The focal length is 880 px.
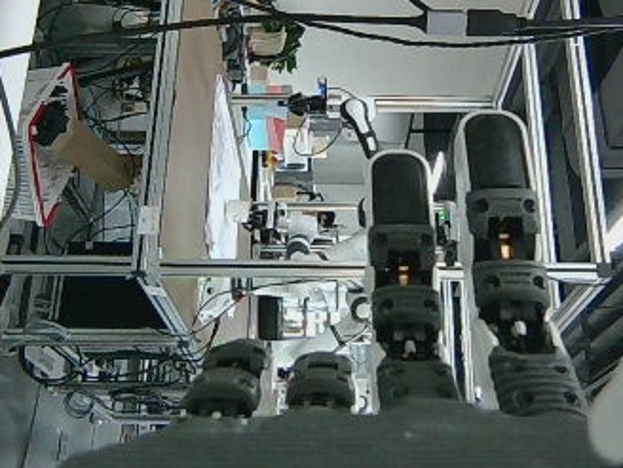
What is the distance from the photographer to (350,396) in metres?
0.208

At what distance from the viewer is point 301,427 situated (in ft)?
0.330

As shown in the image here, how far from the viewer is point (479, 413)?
10.6 centimetres

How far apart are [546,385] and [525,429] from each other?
0.277ft

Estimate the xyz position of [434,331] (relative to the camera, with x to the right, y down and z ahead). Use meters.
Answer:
(0.029, 0.023, 0.211)

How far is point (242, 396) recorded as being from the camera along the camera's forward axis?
0.650ft

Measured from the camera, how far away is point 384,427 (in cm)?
10.1

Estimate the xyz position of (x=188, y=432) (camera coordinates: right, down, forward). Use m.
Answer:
(-0.013, 0.022, 0.099)

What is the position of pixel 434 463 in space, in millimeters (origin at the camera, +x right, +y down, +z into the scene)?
(13, 24, 93)

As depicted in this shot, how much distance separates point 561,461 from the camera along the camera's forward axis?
9.3 cm

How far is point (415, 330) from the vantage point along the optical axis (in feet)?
0.686

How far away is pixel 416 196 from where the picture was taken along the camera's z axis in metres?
0.229

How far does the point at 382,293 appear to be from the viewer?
0.210m

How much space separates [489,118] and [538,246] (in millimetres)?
40
